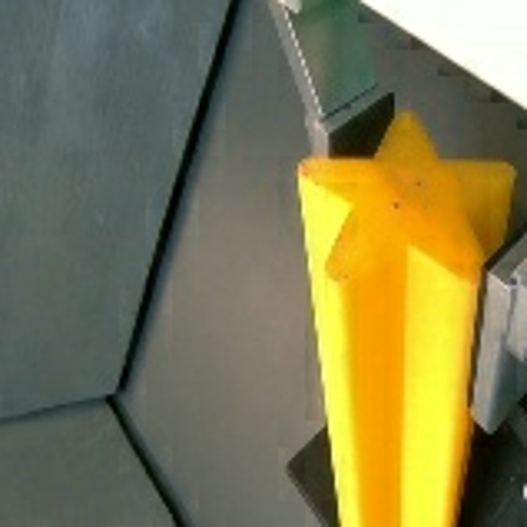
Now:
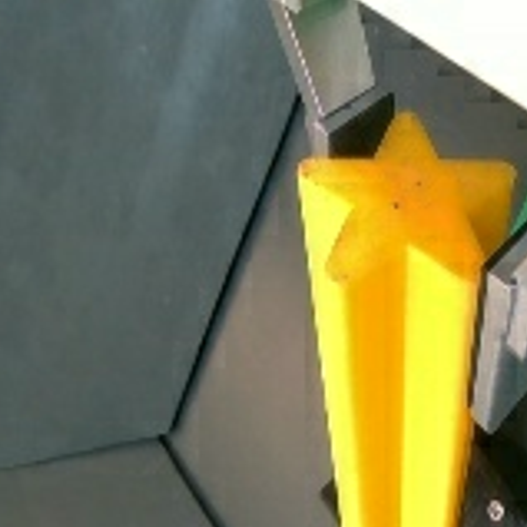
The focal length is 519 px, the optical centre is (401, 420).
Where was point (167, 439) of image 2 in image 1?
[115, 400]
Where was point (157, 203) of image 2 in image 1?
[75, 83]
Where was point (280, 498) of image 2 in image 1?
[245, 474]
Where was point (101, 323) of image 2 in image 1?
[18, 250]
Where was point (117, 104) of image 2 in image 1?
out of view
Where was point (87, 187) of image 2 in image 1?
out of view
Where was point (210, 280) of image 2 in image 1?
[153, 190]
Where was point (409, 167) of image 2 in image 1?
moved
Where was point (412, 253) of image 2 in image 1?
moved
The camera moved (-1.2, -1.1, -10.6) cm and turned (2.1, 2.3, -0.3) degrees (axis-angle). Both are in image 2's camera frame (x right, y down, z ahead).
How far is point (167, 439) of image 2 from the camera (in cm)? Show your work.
In image 1: (115, 400)
Lens distortion: small
Corrected for the turn = (115, 400) rotated by (-2.1, -2.3, 0.3) degrees = (88, 417)
Parallax in x = 88 − 167 = -79 px
Pixels from centre = 88 − 401 = -313 px
Depth = (focal length × move right − pixels from centre × move ahead) ÷ parallax = (519 × (-1.2) − (-313) × (-10.6)) ÷ (-79) = (-622.8 − 3317.8) ÷ (-79) = -3940.6 ÷ (-79) = 49.9 cm
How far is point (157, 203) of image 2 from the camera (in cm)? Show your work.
In image 1: (75, 83)
Lens distortion: small, but non-square pixels can throw off triangulation
Estimated depth ≈ 40.8 cm
